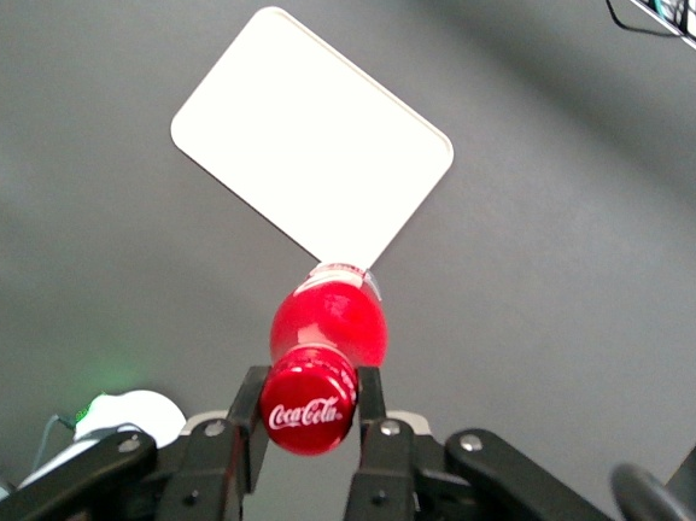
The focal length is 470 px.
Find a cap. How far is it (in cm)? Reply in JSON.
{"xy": [309, 393], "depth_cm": 13.0}
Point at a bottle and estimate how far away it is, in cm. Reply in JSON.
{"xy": [329, 331], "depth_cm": 17.1}
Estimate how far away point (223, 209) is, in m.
0.706
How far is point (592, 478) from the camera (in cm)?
69.7
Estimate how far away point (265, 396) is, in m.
0.130
